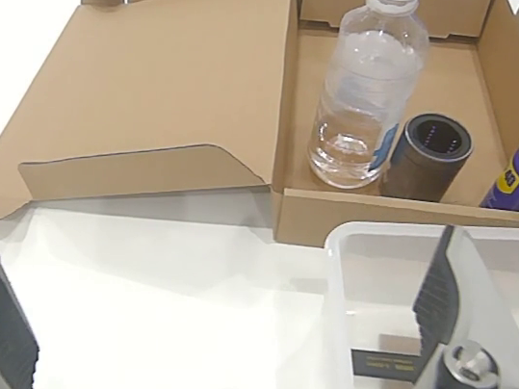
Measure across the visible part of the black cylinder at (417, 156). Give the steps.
Real span ≈ 4.6 cm
Opposite edges: (396, 146), (454, 175)
Span in the image = √((454 - 396)² + (175 - 146)²) = 65 px
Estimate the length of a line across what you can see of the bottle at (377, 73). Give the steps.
Real span ≈ 5.9 cm
Opposite edges: (330, 60), (415, 85)
Span in the image = √((415 - 330)² + (85 - 60)²) = 89 px
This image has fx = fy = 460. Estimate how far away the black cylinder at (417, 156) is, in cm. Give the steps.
Distance from the camera = focal length × real span / span in the image = 460 × 4.6 / 65 = 32.6 cm
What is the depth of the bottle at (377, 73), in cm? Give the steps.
Distance from the camera = focal length × real span / span in the image = 460 × 5.9 / 89 = 30.5 cm
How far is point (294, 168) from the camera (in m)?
0.41
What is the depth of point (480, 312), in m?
0.09
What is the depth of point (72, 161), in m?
0.33
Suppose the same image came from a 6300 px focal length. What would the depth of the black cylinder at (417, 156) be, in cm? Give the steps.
Distance from the camera = focal length × real span / span in the image = 6300 × 4.6 / 65 = 445.8 cm
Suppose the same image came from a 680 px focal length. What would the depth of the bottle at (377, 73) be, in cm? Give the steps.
Distance from the camera = focal length × real span / span in the image = 680 × 5.9 / 89 = 45.1 cm
